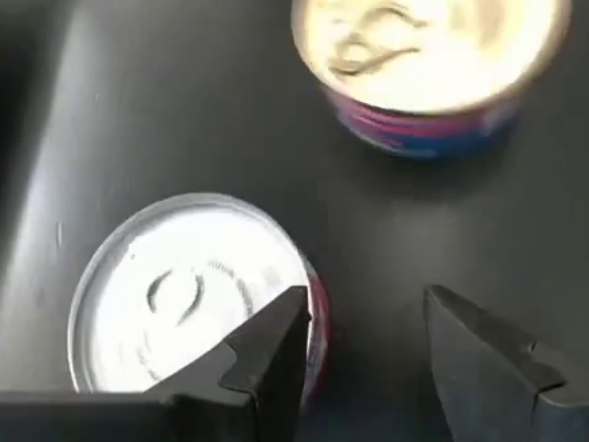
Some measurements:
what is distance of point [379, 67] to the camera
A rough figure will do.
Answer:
14 centimetres
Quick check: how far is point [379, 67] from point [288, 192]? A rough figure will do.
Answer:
6 centimetres
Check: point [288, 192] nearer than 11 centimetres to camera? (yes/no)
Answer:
no
